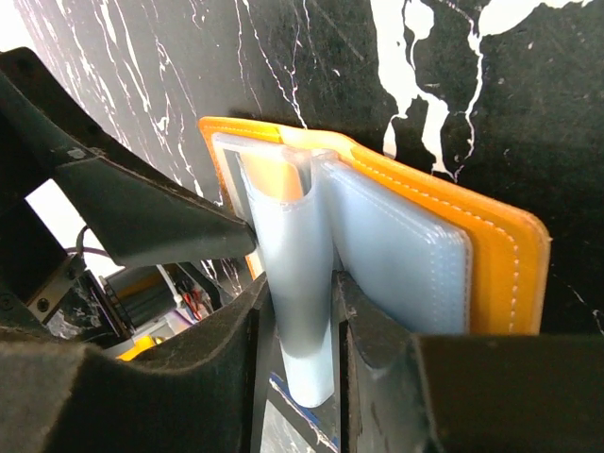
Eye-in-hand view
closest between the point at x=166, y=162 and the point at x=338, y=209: the point at x=338, y=209
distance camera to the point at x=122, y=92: 11.5 inches
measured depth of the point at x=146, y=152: 12.3 inches
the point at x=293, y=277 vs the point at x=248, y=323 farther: the point at x=293, y=277
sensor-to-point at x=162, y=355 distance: 2.9 inches
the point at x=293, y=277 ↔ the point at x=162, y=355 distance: 2.3 inches
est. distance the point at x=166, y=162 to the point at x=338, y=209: 7.7 inches
